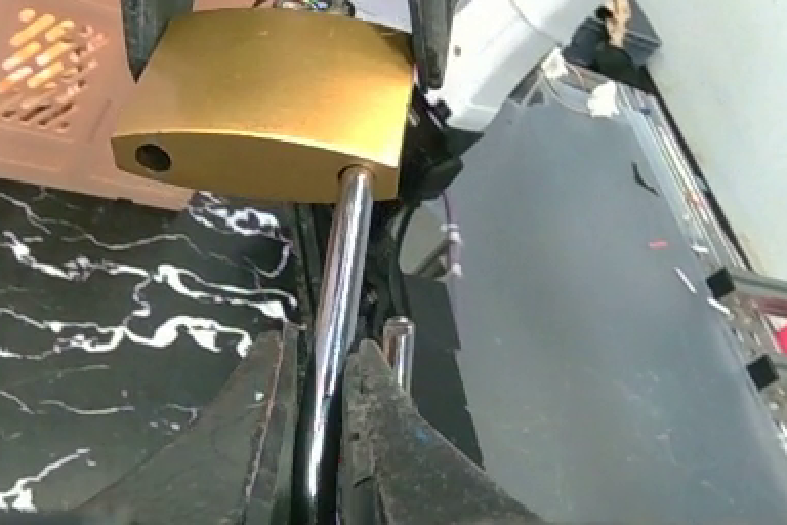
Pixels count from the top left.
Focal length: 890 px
* **est. length of the gold padlock @ (271,95) (cm):** 6
* **width (the gold padlock @ (271,95)) (cm):** 4
